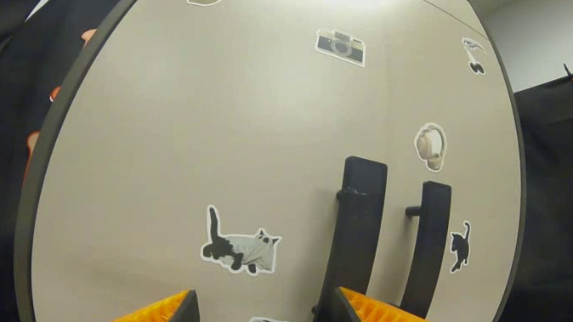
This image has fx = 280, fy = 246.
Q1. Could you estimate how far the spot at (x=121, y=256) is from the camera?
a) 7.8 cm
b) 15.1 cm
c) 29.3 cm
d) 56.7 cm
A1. b)

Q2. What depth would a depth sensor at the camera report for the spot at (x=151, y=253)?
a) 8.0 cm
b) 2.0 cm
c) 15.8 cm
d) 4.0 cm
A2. c)

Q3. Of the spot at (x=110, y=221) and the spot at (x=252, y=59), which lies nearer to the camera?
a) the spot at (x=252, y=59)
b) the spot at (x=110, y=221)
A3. b)

